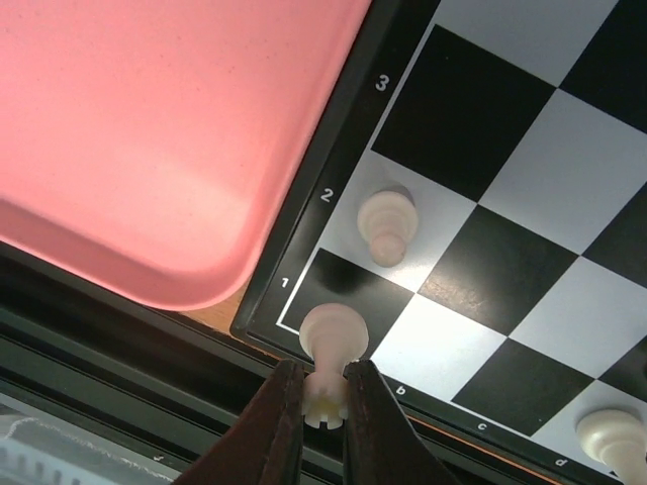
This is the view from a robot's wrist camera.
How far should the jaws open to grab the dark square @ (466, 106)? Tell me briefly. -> From the image, the width of the dark square @ (466, 106) is estimated at 3 centimetres.
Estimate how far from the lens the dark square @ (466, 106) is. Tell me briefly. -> The estimated depth of the dark square @ (466, 106) from the camera is 9 centimetres.
